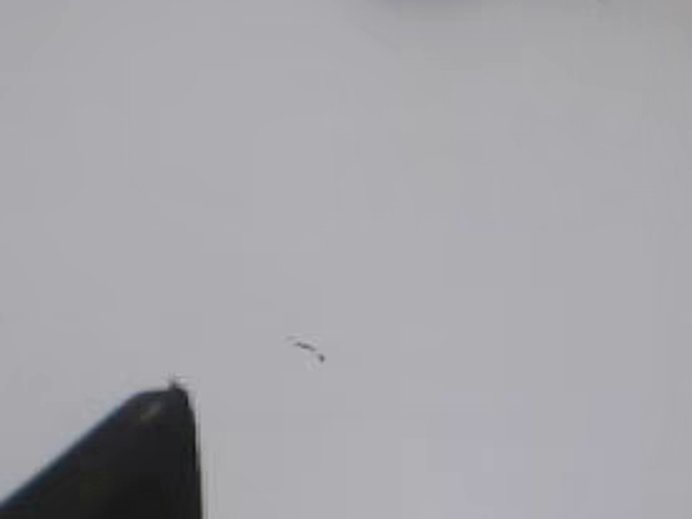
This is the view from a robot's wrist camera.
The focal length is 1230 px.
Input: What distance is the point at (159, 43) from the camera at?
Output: The camera is 478 mm from the point at (159, 43).
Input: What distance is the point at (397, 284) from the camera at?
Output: The camera is 400 mm from the point at (397, 284).
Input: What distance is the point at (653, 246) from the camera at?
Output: The camera is 401 mm from the point at (653, 246).
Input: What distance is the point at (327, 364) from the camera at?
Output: The camera is 384 mm from the point at (327, 364).
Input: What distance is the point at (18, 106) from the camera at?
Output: The camera is 461 mm from the point at (18, 106).
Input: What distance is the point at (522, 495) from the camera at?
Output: The camera is 352 mm from the point at (522, 495).
